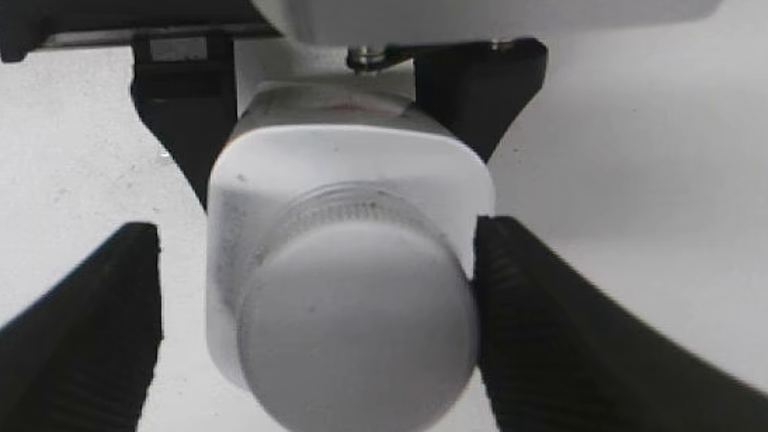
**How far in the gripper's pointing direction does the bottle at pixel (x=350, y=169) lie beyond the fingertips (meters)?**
Around 0.014 m forward.

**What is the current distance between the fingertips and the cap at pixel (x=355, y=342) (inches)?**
The gap is 0.7 in.

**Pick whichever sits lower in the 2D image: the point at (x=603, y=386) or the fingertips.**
The point at (x=603, y=386) is lower in the 2D image.

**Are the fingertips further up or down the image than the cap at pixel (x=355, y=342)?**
In the image, the fingertips appear further up.

